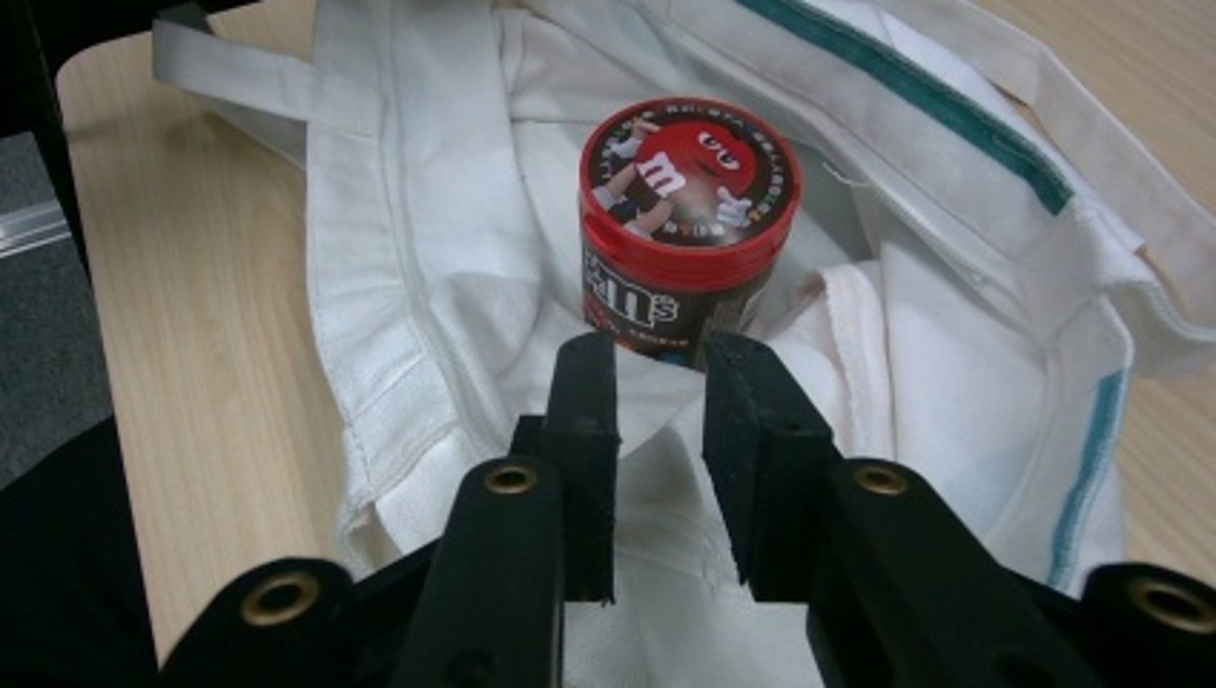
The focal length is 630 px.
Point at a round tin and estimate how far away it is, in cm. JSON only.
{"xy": [689, 179], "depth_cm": 17.5}
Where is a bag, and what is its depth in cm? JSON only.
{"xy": [967, 308], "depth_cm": 18.9}
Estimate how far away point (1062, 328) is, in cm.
16.9
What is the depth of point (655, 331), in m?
0.197
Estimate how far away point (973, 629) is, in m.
0.051
